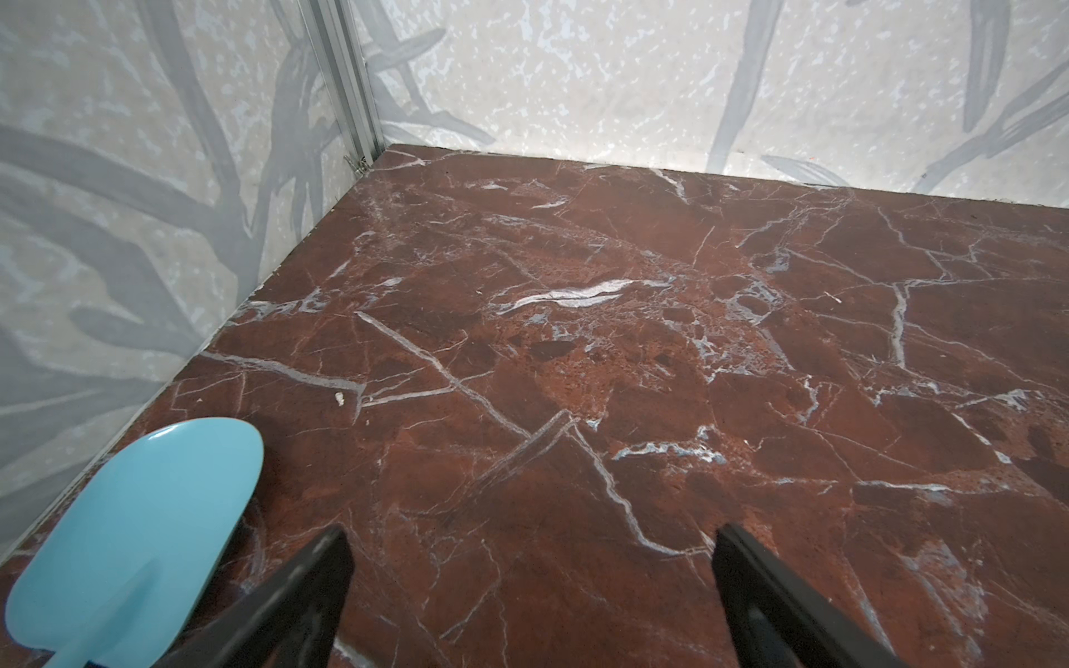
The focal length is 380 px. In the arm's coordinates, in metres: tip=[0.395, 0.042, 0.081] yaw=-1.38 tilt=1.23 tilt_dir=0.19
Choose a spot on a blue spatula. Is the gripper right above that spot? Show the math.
Blue spatula: at (146, 521)
Spot straight below the gripper: (529, 610)
Gap right in the image ≈ -0.152 m
Gap up in the image ≈ 0.025 m
Image right, in the arm's axes = (cos(yaw), sin(yaw)) = (cos(-1.38), sin(-1.38)) = (0.190, -0.982)
Image up, in the arm's axes = (-sin(yaw), cos(yaw)) = (0.982, 0.190)
Move = gap right · image right + gap up · image up = -0.152 · (0.190, -0.982) + 0.025 · (0.982, 0.190) = (-0.004, 0.154) m
Target = tip + move = (0.395, 0.042) + (-0.004, 0.154) = (0.391, 0.196) m
Length of the move = √((-0.004)² + 0.154²) = 0.154 m
Lined up (within 0.02 m)? 0.154 ≥ 0.02, so no
